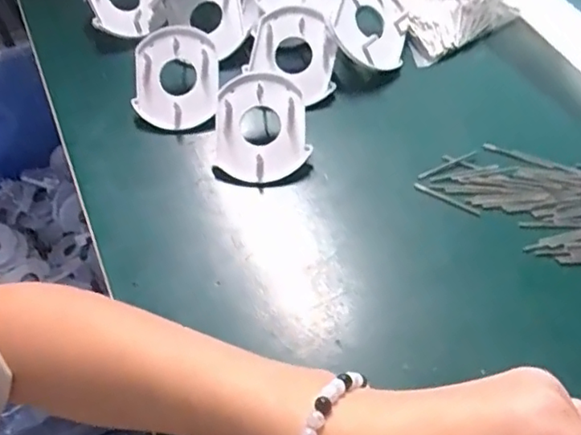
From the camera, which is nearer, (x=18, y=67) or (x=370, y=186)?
(x=370, y=186)

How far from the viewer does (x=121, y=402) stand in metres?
0.253

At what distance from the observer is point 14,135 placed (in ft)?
2.468

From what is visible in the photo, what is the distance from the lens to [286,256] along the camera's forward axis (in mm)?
349

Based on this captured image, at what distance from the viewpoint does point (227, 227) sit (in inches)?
14.39

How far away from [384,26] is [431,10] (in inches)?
1.93

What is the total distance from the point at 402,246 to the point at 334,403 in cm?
16.2

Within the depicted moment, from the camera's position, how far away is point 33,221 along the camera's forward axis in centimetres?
81.6

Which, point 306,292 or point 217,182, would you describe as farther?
point 217,182

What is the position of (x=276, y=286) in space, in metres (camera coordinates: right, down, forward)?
(-0.008, 0.040, 0.338)

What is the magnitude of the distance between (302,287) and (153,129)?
6.32 inches

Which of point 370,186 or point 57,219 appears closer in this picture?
point 370,186

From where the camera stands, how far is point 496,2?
47.7 cm

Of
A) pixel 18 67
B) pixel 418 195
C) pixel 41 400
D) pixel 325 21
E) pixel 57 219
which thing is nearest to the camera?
pixel 41 400

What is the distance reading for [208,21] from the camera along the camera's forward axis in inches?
18.01

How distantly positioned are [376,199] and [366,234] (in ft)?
0.093

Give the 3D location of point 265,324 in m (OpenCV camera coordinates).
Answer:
(-0.014, 0.059, 0.322)

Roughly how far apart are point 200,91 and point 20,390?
0.226 metres

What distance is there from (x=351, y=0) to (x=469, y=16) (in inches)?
3.78

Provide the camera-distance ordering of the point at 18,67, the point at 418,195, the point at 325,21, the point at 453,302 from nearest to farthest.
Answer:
1. the point at 453,302
2. the point at 418,195
3. the point at 325,21
4. the point at 18,67

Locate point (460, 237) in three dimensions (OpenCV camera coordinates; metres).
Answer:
(0.098, 0.012, 0.355)

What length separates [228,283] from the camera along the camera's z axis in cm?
33.9

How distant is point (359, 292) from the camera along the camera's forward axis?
336mm
